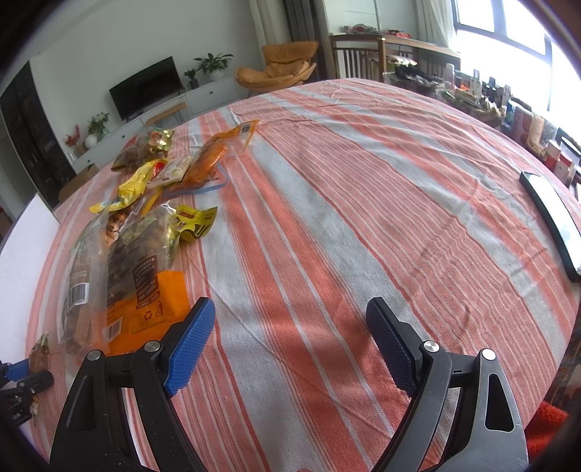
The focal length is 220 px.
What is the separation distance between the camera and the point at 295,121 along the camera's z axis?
0.324m

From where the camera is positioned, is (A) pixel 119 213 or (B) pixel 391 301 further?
(A) pixel 119 213

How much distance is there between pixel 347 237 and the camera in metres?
0.161

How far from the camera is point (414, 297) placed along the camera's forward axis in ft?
0.401

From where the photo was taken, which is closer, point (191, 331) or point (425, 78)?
point (191, 331)

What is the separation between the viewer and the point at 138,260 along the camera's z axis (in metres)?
0.133

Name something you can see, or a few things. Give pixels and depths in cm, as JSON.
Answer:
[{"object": "orange-bottomed pack", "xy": [145, 287], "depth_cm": 11.8}, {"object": "striped orange-and-grey cloth", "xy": [327, 203], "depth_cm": 18.7}]

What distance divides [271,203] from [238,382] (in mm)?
147

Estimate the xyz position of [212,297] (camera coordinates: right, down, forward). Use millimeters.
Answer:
(-52, 39, 145)

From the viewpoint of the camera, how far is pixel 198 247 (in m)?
0.178

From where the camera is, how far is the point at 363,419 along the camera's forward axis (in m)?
0.083

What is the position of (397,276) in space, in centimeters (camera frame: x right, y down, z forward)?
(7.2, 2.4, 13.4)

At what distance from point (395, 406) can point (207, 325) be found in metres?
0.110

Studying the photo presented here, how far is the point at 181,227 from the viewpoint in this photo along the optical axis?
177 mm

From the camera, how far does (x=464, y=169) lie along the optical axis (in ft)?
0.642

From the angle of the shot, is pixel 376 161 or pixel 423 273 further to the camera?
pixel 376 161

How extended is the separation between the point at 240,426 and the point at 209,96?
2.918 metres

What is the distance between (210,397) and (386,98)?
54.2 cm
